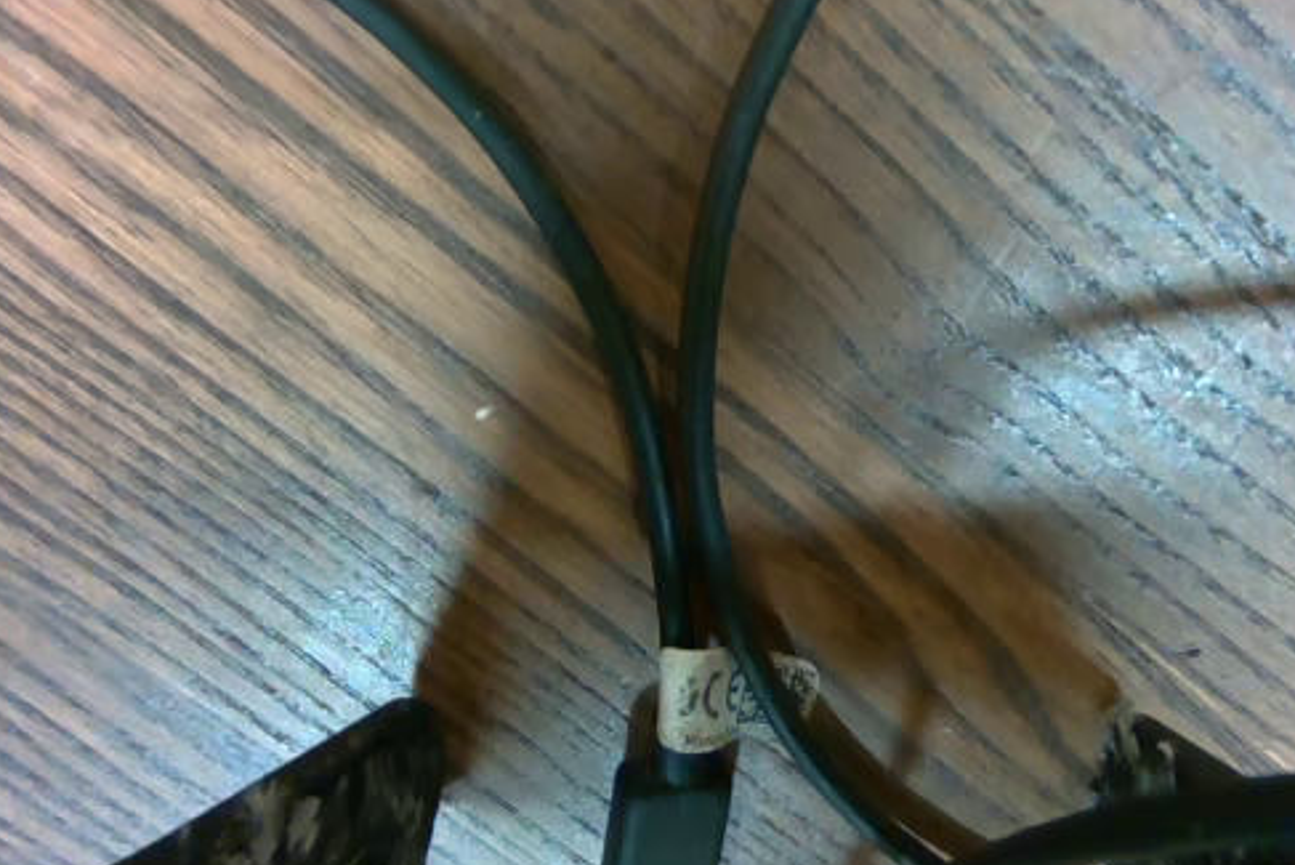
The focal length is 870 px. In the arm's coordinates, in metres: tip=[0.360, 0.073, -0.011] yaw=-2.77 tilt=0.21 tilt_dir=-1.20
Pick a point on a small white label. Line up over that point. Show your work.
Small white label: pixel (706, 709)
Spot straight below the gripper: (767, 752)
Offset right in the image ≈ -0.006 m
Offset up in the image ≈ 0.009 m
Image right, in the arm's axes = (cos(yaw), sin(yaw)) = (cos(-2.77), sin(-2.77)) = (-0.932, -0.363)
Image up, in the arm's axes = (-sin(yaw), cos(yaw)) = (0.363, -0.932)
Move = offset right · image right + offset up · image up = -0.006 · (-0.932, -0.363) + 0.009 · (0.363, -0.932) = (0.009, -0.006) m
Target = tip + move = (0.360, 0.073) + (0.009, -0.006) = (0.369, 0.067) m
Length of the move = √(0.009² + (-0.006)²) = 0.011 m
Lined up before the move (within 0.02 m)? 0.011 < 0.02, so yes
